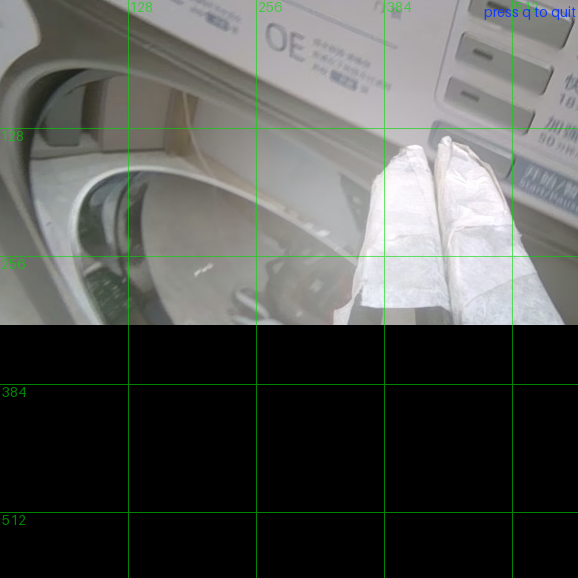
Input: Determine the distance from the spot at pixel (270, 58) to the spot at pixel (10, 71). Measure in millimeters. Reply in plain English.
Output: My estimate is 240 mm.
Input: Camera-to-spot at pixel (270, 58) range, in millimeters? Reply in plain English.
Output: It's 214 mm away.
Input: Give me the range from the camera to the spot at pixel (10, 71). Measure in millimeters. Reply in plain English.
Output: Around 385 mm.
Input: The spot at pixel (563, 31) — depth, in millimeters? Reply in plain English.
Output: The camera is 138 mm from the spot at pixel (563, 31).
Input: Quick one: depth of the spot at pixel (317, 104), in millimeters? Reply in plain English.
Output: I'd say 214 mm.
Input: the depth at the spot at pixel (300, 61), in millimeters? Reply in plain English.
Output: Somewhere near 206 mm.
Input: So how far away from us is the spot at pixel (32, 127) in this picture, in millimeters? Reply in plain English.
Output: The depth is 451 mm.
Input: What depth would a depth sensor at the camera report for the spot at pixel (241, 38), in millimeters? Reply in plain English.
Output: The spot at pixel (241, 38) sits about 218 mm away.
